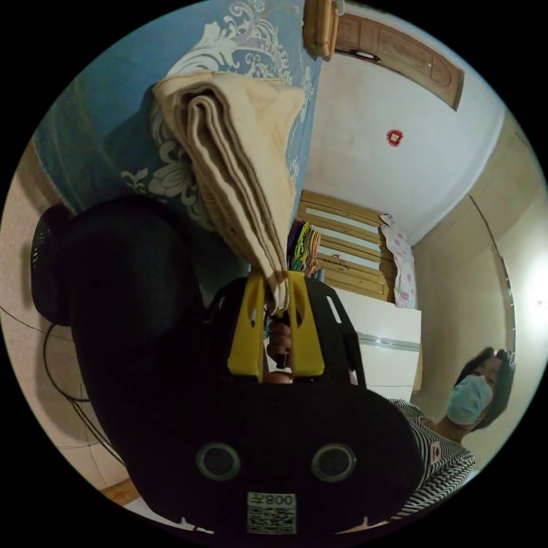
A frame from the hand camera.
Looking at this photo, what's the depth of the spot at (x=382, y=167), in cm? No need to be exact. ~196 cm
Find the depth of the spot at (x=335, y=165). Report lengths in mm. ~2286 mm
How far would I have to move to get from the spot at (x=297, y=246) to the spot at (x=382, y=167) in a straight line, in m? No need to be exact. ~2.43 m
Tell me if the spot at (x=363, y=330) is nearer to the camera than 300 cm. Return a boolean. true
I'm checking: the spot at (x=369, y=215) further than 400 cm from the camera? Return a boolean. false
